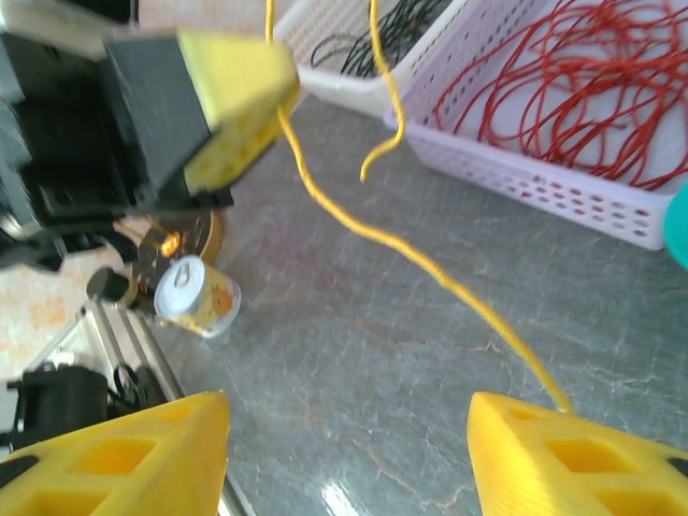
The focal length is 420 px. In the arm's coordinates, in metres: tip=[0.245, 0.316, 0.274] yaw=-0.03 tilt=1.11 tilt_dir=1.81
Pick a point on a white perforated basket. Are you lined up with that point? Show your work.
White perforated basket: at (625, 212)
Where the gripper would land if lowered straight down: (530, 492)
Gap right in the image ≈ 0.107 m
Gap up in the image ≈ 0.162 m
Image right, in the arm's axes = (cos(yaw), sin(yaw)) = (cos(-0.03), sin(-0.03)) = (1.000, -0.030)
Image up, in the arm's axes = (-sin(yaw), cos(yaw)) = (0.030, 1.000)
Move = gap right × image right + gap up × image up = 0.107 × (1.000, -0.030) + 0.162 × (0.030, 1.000) = (0.112, 0.159) m
Target = tip + move = (0.245, 0.316) + (0.112, 0.159) = (0.357, 0.475) m
Distance to move = √(0.112² + 0.159²) = 0.194 m
Lined up (within 0.02 m)? 0.194 ≥ 0.02, so no
